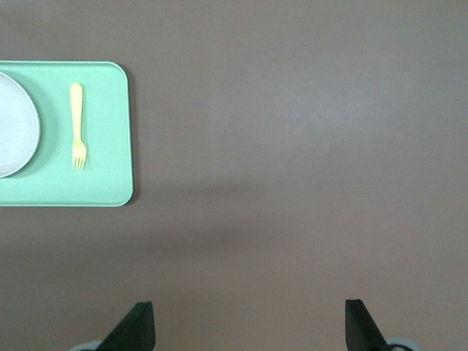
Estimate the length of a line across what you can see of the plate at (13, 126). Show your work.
True size ~ 15.4 cm
Opposite edges: (20, 85), (20, 169)
Apparent size = 169 - 85 = 84 px
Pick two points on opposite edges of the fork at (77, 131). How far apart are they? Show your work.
True size ~ 15.9 cm
Opposite edges: (76, 82), (79, 169)
Apparent size = sqrt((79 - 76)**2 + (169 - 82)**2) = 87 px
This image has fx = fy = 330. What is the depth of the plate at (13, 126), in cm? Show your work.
Depth = focal length * true size / apparent size = 330 * 15.4 / 84 = 60.5 cm
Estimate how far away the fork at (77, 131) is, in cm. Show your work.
Depth = focal length * true size / apparent size = 330 * 15.9 / 87 = 60.3 cm
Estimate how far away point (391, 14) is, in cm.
58.2
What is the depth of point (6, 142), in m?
0.604
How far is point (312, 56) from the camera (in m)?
0.591
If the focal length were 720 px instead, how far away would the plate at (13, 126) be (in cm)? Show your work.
Depth = focal length * true size / apparent size = 720 * 15.4 / 84 = 132.0 cm
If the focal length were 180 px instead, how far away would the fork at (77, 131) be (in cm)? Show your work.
Depth = focal length * true size / apparent size = 180 * 15.9 / 87 = 32.9 cm
